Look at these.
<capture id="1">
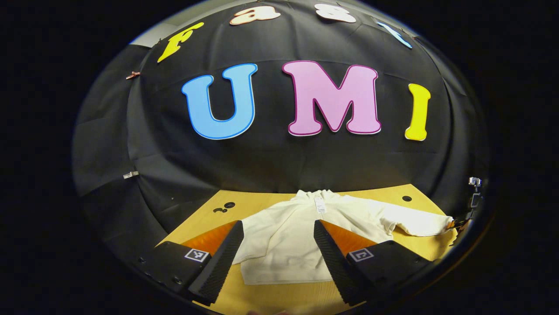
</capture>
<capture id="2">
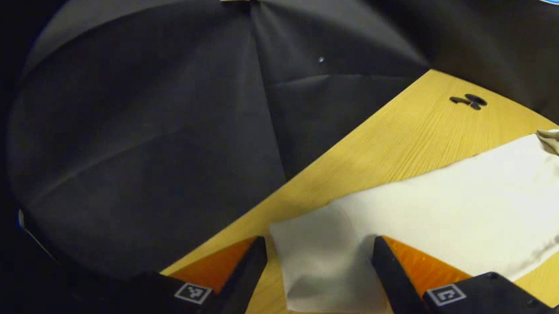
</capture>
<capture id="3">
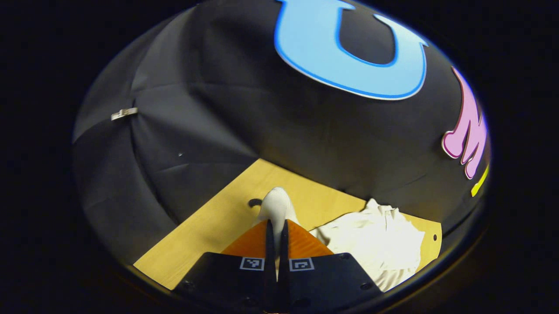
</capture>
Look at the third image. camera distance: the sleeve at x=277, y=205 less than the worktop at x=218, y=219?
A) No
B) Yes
B) Yes

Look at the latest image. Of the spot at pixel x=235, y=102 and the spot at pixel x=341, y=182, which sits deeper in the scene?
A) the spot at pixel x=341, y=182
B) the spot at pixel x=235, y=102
A) the spot at pixel x=341, y=182

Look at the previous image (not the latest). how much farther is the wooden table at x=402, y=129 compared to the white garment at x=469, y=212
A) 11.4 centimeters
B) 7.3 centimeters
A) 11.4 centimeters

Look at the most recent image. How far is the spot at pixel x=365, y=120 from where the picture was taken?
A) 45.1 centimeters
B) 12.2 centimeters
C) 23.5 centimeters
C) 23.5 centimeters

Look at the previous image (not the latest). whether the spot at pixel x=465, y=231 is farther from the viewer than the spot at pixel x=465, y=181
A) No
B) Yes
A) No

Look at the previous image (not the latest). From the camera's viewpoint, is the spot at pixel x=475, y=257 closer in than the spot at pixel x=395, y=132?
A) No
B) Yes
B) Yes

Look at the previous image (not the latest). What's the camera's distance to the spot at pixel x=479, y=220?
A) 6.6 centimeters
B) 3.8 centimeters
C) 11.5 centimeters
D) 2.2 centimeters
C) 11.5 centimeters

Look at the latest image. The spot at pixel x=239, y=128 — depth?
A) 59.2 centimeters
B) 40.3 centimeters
B) 40.3 centimeters

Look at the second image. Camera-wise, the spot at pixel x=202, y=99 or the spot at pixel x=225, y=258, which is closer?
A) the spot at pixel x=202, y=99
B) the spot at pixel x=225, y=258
B) the spot at pixel x=225, y=258

